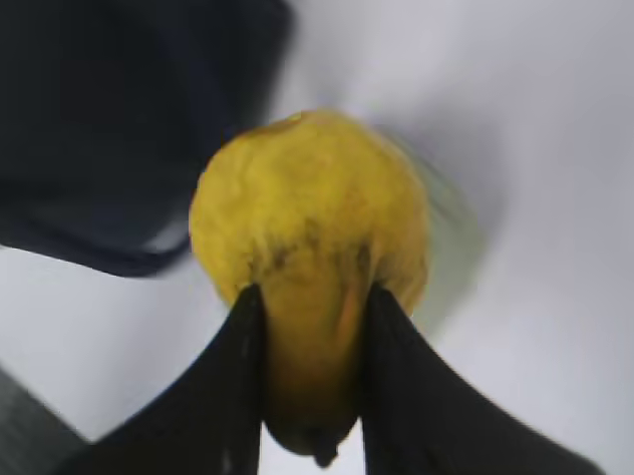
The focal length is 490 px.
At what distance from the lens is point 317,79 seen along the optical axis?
1.161 feet

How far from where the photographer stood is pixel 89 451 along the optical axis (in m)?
0.06

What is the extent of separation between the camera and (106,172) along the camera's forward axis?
30.0 centimetres

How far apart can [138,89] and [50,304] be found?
0.746 feet

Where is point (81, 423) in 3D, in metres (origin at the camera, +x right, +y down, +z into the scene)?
(-0.185, 0.146, 0.397)

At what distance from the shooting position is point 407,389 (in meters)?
0.08

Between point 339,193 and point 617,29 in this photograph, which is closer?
point 339,193

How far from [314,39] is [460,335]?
0.754ft

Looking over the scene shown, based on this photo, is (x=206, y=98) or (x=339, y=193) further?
(x=206, y=98)

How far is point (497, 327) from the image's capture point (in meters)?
0.30

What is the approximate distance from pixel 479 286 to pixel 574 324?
0.183 ft

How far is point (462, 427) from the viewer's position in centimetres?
6.7

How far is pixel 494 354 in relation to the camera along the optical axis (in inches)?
11.93

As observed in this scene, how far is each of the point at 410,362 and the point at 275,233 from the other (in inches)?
1.87

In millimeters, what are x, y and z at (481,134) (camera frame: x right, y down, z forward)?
(105, -66, 314)

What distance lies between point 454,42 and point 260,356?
0.29 metres

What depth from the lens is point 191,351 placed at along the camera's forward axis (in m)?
0.37

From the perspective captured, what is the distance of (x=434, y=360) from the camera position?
0.282 feet

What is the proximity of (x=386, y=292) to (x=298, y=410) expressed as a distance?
1.25 inches

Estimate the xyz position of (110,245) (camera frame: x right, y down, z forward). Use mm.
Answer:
(-139, 5, 334)
